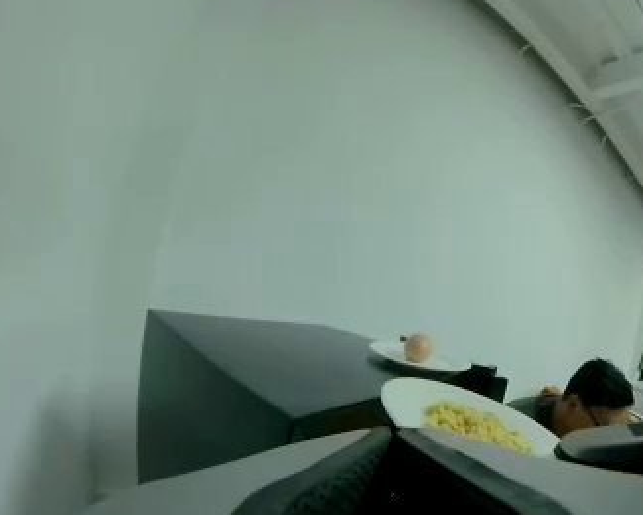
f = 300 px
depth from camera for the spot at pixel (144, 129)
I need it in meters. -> ~0.790 m
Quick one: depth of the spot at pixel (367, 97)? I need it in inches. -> ~40.3 in
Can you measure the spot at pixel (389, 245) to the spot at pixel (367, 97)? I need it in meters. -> ~0.552 m
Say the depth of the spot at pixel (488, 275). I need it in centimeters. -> ~120.4 cm
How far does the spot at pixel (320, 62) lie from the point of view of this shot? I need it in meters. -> ~0.967 m
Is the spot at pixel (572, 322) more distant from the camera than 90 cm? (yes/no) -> Yes
